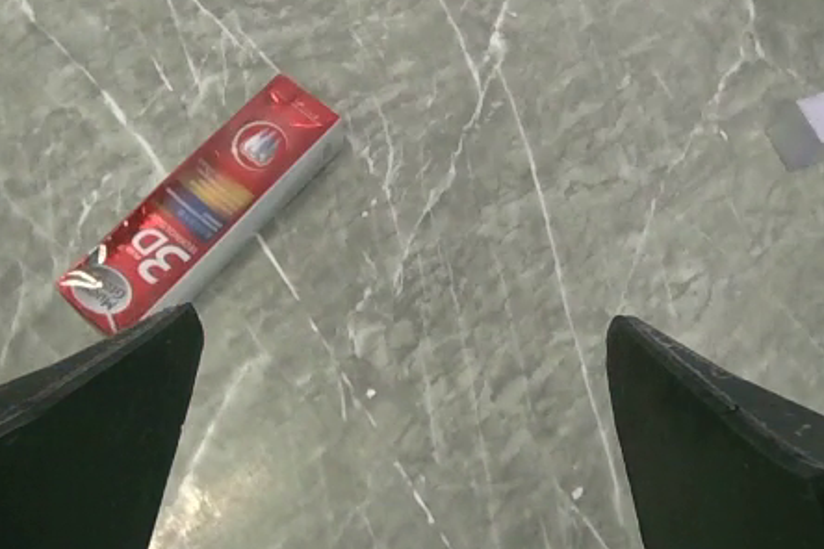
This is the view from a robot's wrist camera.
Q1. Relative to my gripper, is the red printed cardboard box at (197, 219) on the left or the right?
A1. left

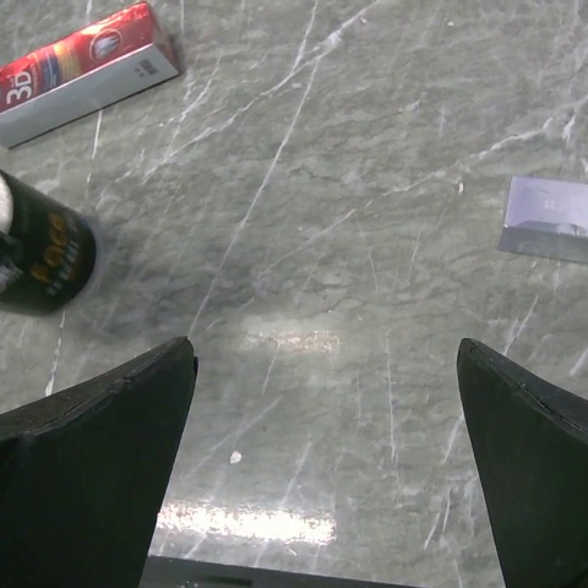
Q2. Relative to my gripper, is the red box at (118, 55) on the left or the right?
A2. left

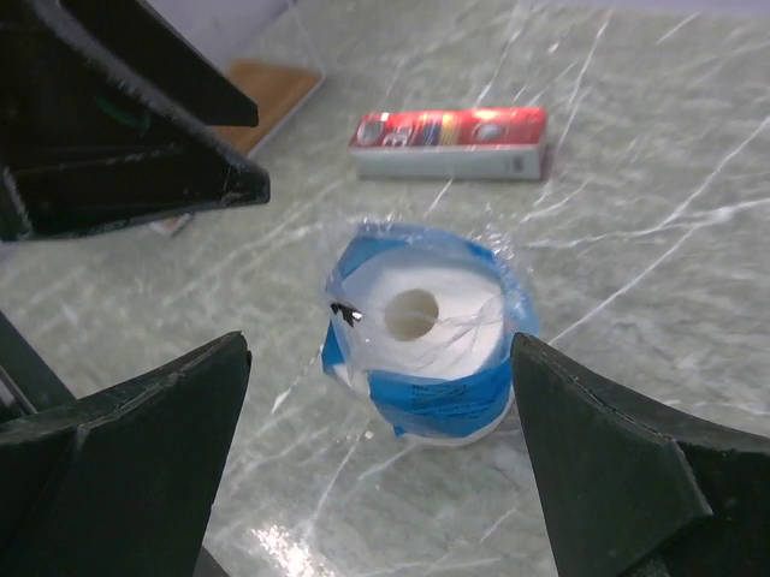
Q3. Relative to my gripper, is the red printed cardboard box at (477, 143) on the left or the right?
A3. right

